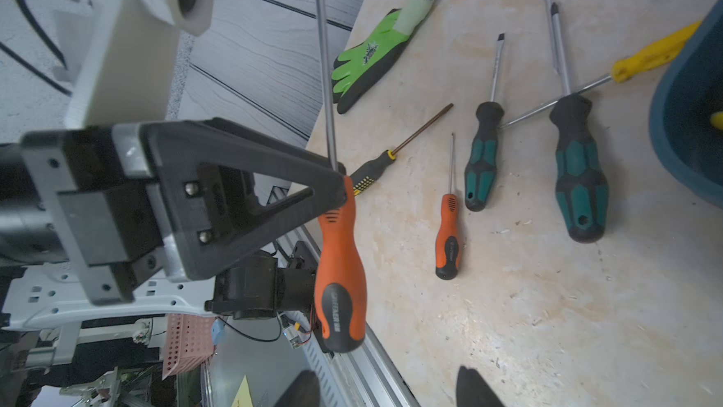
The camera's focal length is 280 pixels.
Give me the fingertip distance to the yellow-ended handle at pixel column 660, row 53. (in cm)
26.1 centimeters.
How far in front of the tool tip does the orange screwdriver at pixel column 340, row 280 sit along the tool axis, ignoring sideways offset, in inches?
Approx. 2.5 inches.
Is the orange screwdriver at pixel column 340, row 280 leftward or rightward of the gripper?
Pretty sure it's left.
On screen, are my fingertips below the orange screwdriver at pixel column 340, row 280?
Yes.
